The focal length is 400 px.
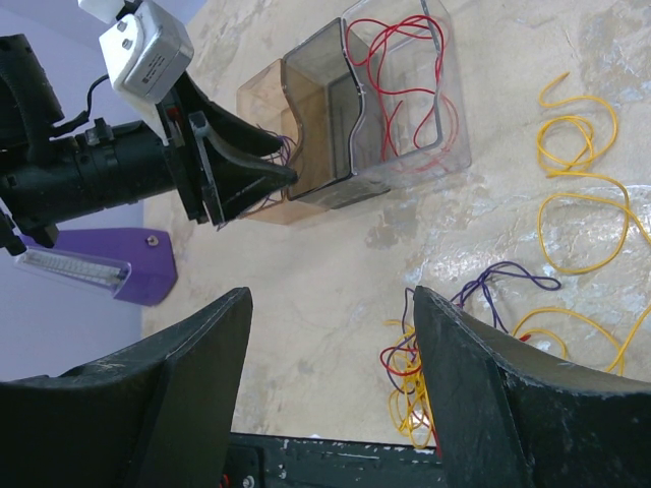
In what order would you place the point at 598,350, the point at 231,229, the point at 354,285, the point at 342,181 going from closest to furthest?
1. the point at 598,350
2. the point at 342,181
3. the point at 354,285
4. the point at 231,229

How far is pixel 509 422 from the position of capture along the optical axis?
0.227ft

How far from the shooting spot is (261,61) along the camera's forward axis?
55.4 centimetres

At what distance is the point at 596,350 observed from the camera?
0.258m

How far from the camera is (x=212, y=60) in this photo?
25.65 inches

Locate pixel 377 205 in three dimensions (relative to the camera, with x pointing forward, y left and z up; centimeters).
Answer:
(39.0, -4.3, 4.3)

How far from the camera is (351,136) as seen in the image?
0.336m

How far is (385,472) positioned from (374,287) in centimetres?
16.2

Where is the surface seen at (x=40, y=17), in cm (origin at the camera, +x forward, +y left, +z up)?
(74.6, 55.2, 43.8)

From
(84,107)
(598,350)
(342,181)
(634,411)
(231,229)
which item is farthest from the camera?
(84,107)

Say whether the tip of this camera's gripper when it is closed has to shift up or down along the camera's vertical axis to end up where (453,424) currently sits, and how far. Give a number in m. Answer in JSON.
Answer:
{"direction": "down", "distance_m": 0.027}

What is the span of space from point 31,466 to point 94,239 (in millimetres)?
621

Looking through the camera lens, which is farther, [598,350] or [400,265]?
[400,265]

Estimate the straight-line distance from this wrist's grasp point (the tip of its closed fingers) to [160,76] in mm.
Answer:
175

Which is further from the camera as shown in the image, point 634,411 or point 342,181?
point 342,181

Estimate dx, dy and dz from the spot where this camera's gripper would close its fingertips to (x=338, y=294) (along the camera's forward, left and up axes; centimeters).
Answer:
(26.1, -0.6, -2.7)

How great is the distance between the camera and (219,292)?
551 mm

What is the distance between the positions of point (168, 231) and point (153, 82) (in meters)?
0.482

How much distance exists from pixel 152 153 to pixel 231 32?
0.437m

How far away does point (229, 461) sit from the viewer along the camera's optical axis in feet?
1.557

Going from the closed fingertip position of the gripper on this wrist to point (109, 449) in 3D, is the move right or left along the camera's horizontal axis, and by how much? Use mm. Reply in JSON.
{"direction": "left", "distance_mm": 32}

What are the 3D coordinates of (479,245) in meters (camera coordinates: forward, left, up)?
(0.318, -0.116, 0.004)

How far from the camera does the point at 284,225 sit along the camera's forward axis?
478mm

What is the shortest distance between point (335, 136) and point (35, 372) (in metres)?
0.600

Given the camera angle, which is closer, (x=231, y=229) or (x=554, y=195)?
(x=554, y=195)

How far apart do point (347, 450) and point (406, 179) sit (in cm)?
25.8

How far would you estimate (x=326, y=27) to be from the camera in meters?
0.374
